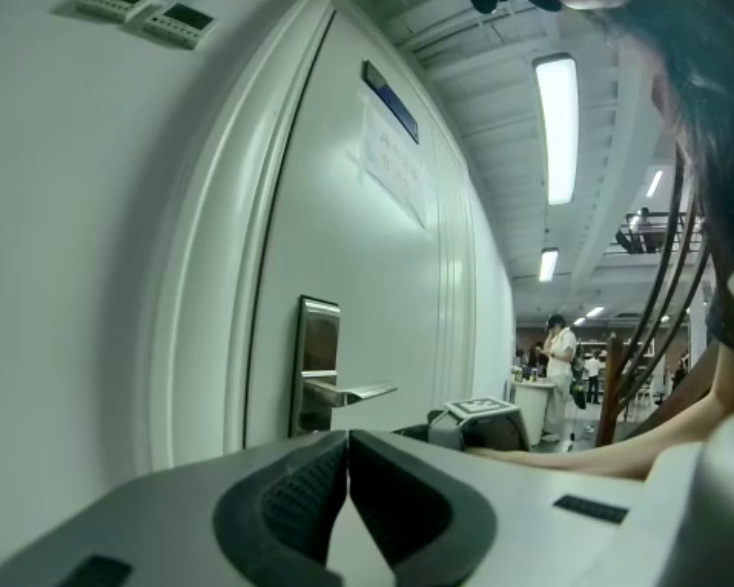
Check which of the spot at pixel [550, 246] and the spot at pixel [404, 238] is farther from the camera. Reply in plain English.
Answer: In this photo, of the spot at pixel [550, 246] and the spot at pixel [404, 238], the more distant one is the spot at pixel [550, 246].
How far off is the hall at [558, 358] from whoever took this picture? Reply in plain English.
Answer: The camera sees the hall at [558, 358] at a depth of 234.5 cm.
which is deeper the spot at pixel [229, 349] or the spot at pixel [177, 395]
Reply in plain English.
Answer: Of the spot at pixel [229, 349] and the spot at pixel [177, 395], the more distant from the viewpoint is the spot at pixel [229, 349].
